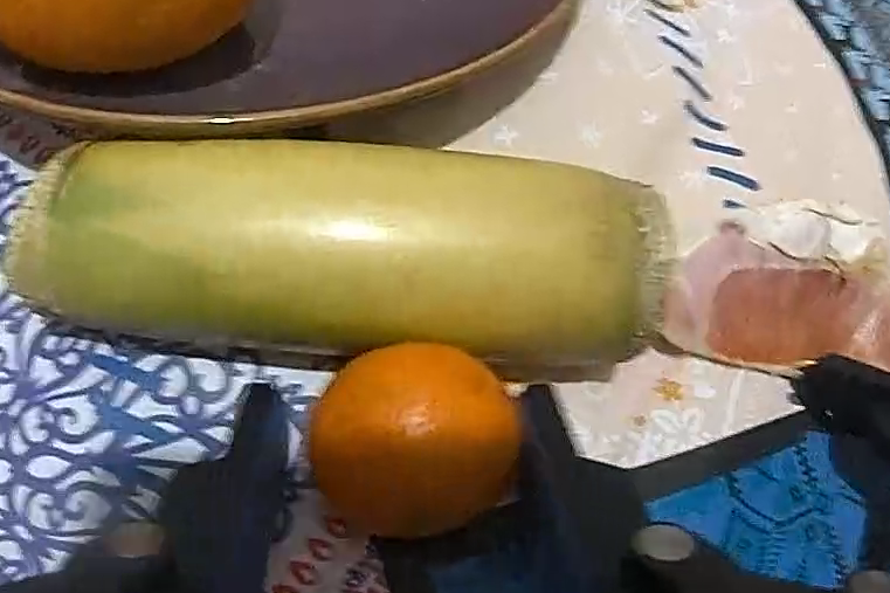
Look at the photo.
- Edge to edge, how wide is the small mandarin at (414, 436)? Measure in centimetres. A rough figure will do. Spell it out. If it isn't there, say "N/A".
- three centimetres
